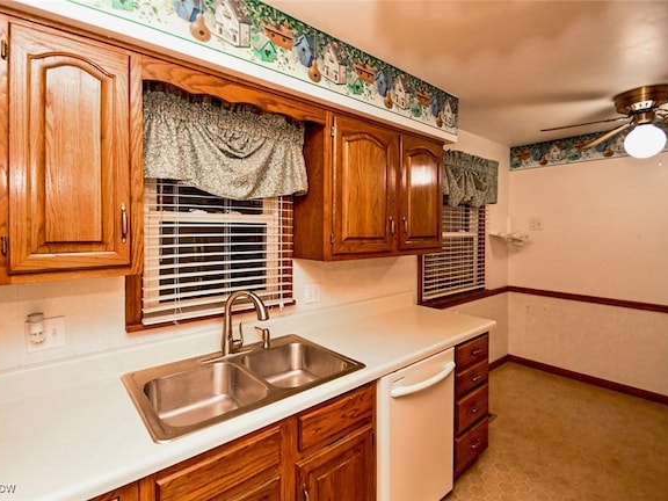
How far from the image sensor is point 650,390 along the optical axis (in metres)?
3.09

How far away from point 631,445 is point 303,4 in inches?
133

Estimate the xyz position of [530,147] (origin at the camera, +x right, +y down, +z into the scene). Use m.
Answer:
(2.07, -1.09, 3.73)

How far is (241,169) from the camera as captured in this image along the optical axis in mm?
1595

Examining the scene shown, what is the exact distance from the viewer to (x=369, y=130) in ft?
6.17

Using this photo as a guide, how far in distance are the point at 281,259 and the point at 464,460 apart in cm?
158

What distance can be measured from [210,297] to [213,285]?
0.07 meters

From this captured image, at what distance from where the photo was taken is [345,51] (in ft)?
5.74

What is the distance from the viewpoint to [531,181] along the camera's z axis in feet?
12.2

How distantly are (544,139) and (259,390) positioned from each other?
3.68 m

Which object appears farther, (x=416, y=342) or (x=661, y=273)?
(x=661, y=273)

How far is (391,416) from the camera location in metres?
1.54

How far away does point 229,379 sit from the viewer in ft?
4.90

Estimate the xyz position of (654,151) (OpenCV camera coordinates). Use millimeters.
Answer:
(2183, -677, 2442)

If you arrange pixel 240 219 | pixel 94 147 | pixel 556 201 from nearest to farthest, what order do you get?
pixel 94 147 < pixel 240 219 < pixel 556 201

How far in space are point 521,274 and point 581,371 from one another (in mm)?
1062

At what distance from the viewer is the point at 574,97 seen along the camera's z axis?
2.46 metres

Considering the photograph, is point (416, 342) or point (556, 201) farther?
point (556, 201)

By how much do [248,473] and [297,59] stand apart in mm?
1643

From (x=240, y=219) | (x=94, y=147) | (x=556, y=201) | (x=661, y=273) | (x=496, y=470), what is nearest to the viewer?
(x=94, y=147)

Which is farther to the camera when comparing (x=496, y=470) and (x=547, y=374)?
(x=547, y=374)

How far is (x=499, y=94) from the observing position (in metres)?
2.39

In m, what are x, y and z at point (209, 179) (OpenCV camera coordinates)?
(-0.55, -0.31, 1.48)
